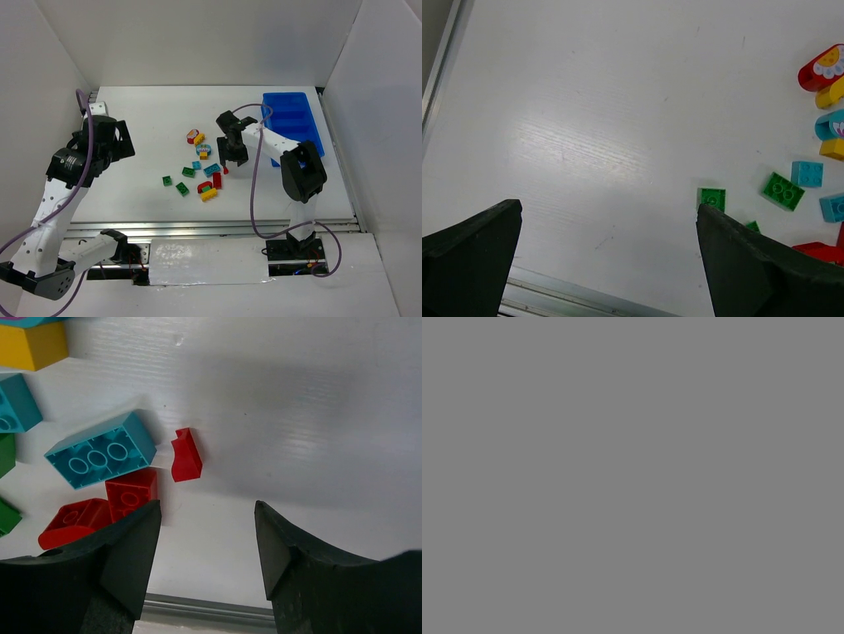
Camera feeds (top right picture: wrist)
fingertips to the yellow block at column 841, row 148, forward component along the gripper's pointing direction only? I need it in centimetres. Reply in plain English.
Along the tool axis, the yellow block at column 841, row 148 sits beyond the tool tip by 20.3 centimetres.
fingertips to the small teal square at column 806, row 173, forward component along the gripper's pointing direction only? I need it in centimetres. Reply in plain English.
Along the tool axis, the small teal square at column 806, row 173 sits beyond the tool tip by 18.6 centimetres.
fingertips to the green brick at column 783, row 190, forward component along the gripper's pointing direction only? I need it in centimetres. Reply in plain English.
Along the tool axis, the green brick at column 783, row 190 sits beyond the tool tip by 16.7 centimetres.
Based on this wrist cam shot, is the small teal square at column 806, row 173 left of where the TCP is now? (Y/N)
N
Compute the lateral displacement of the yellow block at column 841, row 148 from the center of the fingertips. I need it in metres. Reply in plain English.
The side-to-side move that centers the gripper on the yellow block at column 841, row 148 is 0.283 metres to the right.
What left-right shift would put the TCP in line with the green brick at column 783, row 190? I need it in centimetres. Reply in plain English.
Taken left-right from the claw, the green brick at column 783, row 190 is located 21.5 centimetres to the right.
